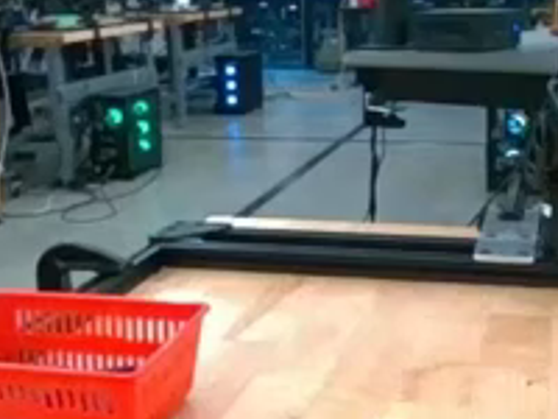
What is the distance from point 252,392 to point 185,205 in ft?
11.295

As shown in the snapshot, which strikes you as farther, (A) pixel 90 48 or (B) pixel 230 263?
(A) pixel 90 48

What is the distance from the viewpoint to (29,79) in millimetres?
4549

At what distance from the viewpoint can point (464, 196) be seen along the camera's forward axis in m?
3.547

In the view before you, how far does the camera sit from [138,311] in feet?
1.873

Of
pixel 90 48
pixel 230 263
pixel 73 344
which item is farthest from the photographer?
pixel 90 48

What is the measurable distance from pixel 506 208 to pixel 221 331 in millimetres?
341

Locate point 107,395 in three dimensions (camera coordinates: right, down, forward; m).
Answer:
(-0.089, 0.098, 0.475)

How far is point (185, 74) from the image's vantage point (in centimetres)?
530.3

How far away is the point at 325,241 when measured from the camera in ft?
2.736

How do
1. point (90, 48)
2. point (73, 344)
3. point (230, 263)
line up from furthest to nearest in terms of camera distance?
point (90, 48) → point (230, 263) → point (73, 344)

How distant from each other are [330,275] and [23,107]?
4159 millimetres

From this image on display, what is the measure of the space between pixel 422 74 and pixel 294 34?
13.576 feet

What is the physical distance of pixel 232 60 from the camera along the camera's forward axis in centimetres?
514.6

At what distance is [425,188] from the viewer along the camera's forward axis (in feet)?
12.246

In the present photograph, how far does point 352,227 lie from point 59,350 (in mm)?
363

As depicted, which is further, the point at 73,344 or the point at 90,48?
the point at 90,48

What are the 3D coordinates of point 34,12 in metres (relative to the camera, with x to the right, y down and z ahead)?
(-1.148, -0.923, 4.507)

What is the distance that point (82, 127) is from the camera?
458.2 cm

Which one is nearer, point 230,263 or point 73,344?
point 73,344

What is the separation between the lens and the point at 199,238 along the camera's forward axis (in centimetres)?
85.2

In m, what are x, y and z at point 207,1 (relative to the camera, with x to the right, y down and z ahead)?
(-0.373, -1.117, 5.090)

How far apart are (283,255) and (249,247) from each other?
38mm
